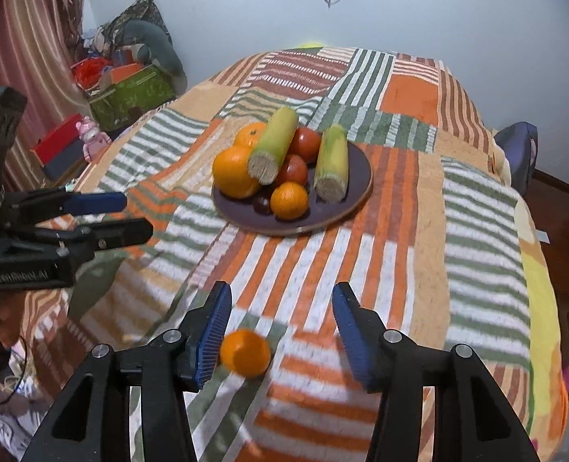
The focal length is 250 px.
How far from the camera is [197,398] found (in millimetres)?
134

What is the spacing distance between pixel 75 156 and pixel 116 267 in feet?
3.065

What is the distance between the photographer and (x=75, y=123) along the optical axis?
0.698 metres

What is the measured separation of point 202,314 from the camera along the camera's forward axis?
9.2 centimetres

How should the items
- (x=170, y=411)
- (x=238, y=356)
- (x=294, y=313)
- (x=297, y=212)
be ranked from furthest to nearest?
(x=297, y=212) → (x=294, y=313) → (x=238, y=356) → (x=170, y=411)

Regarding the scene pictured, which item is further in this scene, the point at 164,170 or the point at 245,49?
the point at 245,49

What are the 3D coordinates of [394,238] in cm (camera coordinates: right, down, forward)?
(10.7, 0.8, 22.8)

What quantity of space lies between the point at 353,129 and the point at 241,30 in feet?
3.947

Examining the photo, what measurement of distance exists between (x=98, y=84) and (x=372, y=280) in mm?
1746

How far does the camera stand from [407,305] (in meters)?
0.170

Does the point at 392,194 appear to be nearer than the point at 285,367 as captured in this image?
No

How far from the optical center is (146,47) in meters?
1.045

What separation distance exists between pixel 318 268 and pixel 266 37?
1.373 meters

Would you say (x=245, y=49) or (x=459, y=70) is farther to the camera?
(x=245, y=49)

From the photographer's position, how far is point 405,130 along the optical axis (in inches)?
14.59

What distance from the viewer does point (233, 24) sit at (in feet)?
3.343

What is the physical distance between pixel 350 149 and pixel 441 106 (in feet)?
0.959

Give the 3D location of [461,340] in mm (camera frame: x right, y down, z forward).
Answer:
(137, 85, 144)

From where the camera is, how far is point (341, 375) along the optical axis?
14.8 cm

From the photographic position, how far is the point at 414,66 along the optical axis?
46.2 cm

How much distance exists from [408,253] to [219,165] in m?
0.214

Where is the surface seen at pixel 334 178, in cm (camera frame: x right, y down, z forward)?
(4.9, -5.1, 23.8)

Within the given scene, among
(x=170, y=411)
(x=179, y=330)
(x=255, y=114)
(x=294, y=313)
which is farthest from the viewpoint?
(x=255, y=114)
